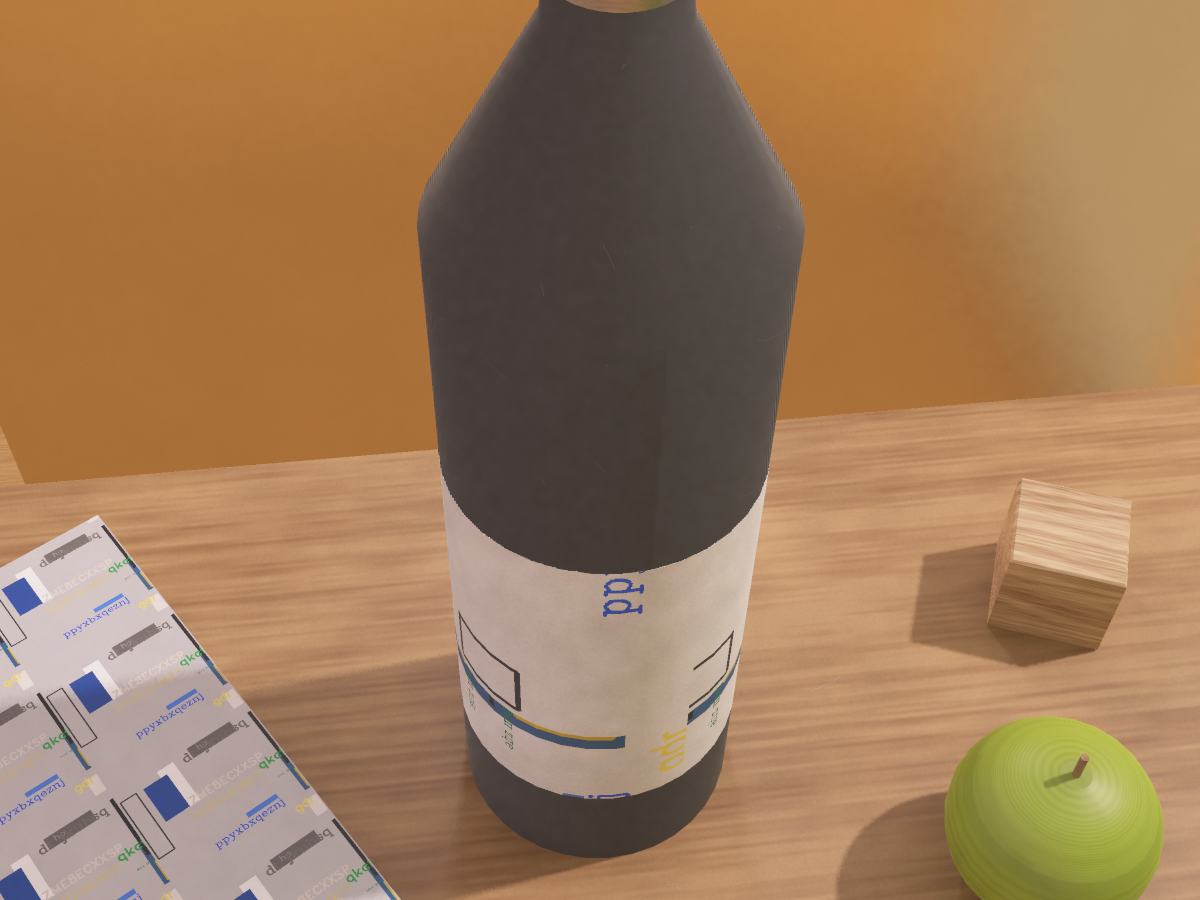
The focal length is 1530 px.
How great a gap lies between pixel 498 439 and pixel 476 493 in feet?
0.09

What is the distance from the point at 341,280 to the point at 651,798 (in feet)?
1.74

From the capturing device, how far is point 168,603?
0.56 metres

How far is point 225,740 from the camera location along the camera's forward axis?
1.641 feet

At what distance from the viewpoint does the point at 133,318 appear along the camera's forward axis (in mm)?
928

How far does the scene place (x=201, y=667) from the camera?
518 mm

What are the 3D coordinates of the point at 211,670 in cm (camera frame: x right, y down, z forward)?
(-13.2, 7.5, 51.8)

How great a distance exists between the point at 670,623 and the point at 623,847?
0.12 meters

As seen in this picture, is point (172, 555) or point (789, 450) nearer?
point (172, 555)

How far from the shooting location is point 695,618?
404 millimetres

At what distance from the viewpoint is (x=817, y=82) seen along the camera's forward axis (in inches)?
33.90

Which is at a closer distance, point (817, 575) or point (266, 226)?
point (817, 575)

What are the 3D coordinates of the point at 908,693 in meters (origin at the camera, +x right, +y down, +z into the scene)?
(0.108, 0.086, 0.537)

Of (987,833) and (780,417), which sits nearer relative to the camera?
(987,833)

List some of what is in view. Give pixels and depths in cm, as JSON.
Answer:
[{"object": "cube", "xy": [1060, 563], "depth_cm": 52.6}]

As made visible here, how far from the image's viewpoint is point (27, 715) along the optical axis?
505mm

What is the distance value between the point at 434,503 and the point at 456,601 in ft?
0.52

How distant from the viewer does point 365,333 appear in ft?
3.16
